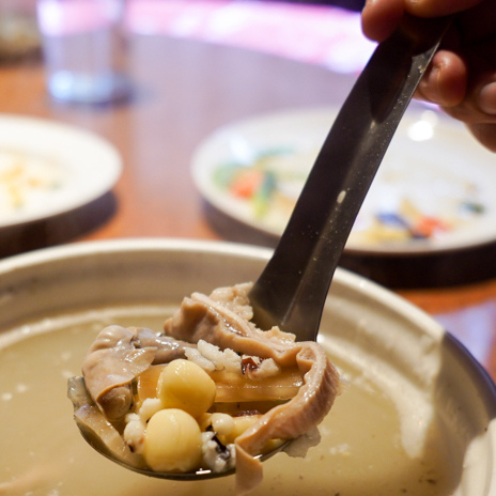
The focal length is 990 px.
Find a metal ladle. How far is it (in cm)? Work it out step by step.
Position in the image: (326, 201)
Endpoints: (166, 477), (438, 18)
Size in the image = sqrt((438 - 166)**2 + (477 - 18)**2) = 534 px
Physical size ~ 17.6 cm
Depth = focal length * physical size / size in the image = 990 * 17.6 / 534 = 32.6 cm
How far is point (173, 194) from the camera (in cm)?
61.1
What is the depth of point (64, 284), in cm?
37.3
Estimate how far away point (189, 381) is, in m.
0.29
